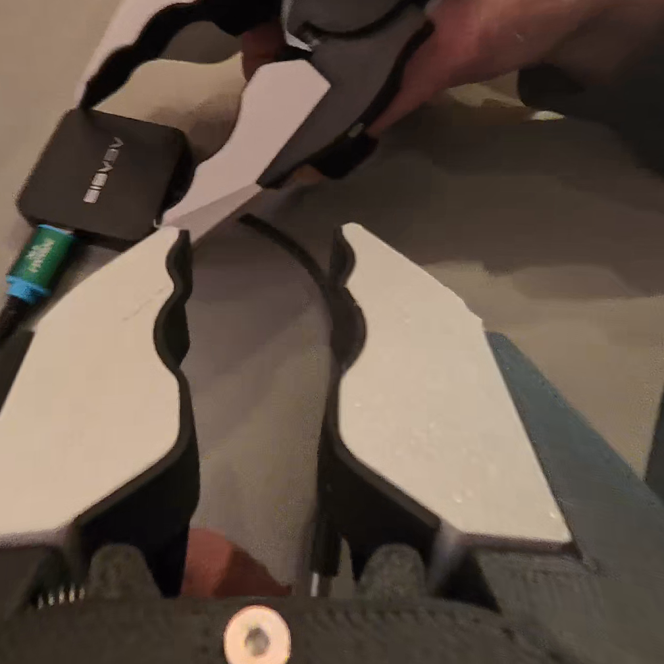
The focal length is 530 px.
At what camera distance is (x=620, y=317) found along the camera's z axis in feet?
0.775

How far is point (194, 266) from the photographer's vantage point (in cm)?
21.7

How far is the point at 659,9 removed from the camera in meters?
0.189

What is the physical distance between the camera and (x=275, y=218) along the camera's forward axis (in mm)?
230

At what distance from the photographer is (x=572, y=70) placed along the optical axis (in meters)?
0.215

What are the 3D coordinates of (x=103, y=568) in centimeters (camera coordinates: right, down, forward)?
(-2.5, 2.5, 5.8)

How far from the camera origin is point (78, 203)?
0.667 feet

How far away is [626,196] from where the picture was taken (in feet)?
0.844

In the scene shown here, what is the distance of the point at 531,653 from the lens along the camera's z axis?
5.5 centimetres

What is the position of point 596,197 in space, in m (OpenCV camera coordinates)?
(0.117, -0.065, 0.255)

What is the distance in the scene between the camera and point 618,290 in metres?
0.240
